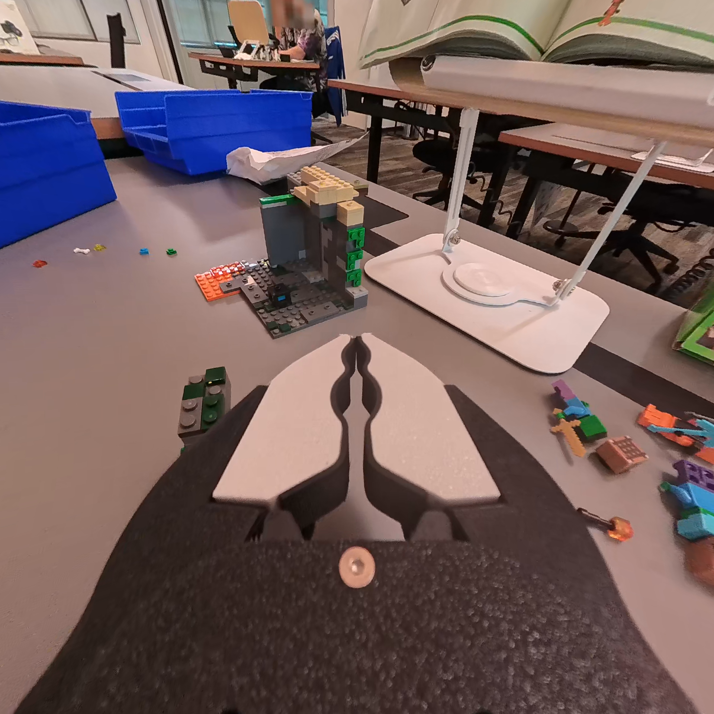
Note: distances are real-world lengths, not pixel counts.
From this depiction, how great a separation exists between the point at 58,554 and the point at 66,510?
2.1cm

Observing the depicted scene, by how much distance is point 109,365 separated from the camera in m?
0.224

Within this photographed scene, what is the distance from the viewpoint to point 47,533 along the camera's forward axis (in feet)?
0.482

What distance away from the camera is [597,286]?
344 mm

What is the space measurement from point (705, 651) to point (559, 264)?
0.364 meters

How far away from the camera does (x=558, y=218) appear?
2.497 m

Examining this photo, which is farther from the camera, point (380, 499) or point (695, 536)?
point (695, 536)

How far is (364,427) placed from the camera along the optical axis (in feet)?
0.653

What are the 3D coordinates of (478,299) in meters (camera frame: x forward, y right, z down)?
(0.298, 0.121, -0.057)

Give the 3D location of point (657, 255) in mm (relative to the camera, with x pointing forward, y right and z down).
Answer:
(1938, 1945, -656)

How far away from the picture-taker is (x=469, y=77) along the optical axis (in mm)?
221

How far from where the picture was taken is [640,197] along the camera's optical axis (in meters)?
1.170

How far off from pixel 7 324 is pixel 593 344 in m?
0.504

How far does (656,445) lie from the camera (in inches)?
7.89

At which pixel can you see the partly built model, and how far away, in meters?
[309,255], 0.326 meters

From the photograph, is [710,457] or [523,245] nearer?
[710,457]

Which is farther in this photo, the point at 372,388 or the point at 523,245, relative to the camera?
the point at 523,245

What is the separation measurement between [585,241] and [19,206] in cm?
280.6

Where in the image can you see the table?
[96, 328]
